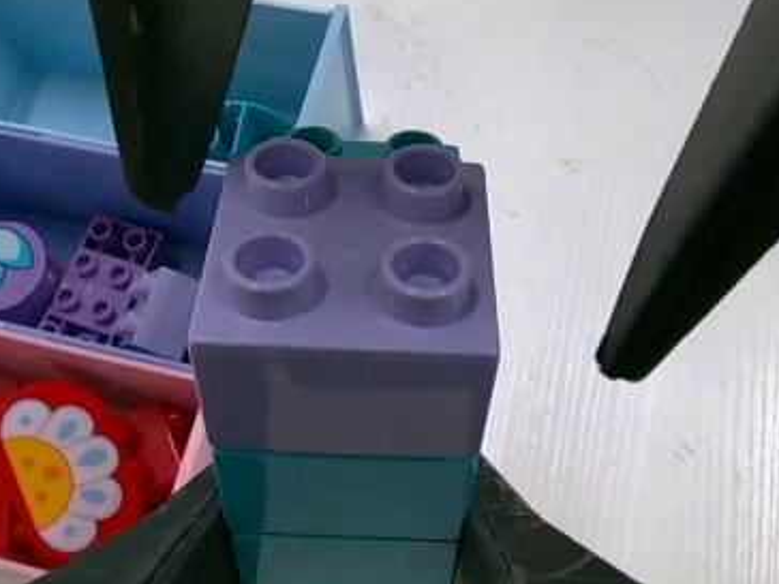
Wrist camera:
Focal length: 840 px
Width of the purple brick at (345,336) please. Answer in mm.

31 mm

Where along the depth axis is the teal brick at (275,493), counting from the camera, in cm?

10.7 cm

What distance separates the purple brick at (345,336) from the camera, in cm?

8.6 cm

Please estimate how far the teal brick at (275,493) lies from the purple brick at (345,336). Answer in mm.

30 mm

